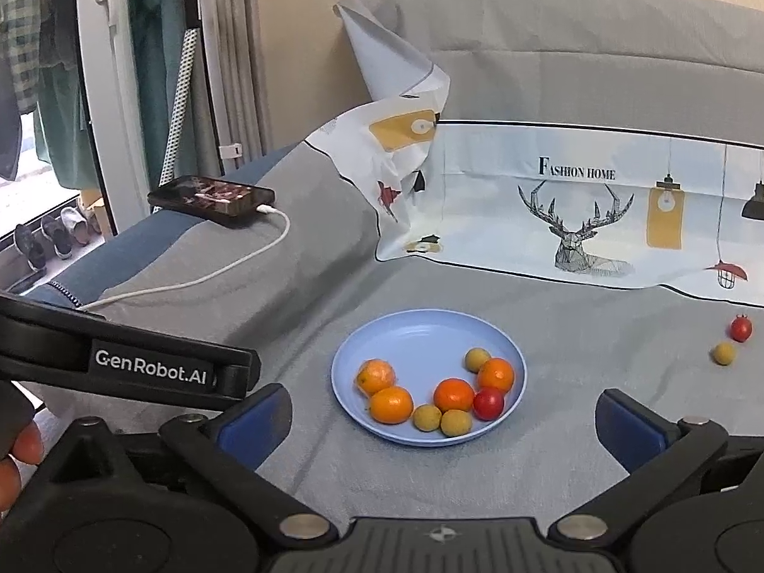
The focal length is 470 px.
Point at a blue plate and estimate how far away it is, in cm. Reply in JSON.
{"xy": [426, 346], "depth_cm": 52.5}
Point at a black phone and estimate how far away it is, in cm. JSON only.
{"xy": [227, 203], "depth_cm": 47.0}
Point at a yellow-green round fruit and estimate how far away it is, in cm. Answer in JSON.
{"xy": [426, 416], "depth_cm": 42.1}
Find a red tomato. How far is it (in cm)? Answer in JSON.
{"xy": [489, 399], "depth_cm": 43.1}
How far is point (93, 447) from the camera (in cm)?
7.0
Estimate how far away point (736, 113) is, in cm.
61.8
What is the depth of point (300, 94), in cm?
105.6
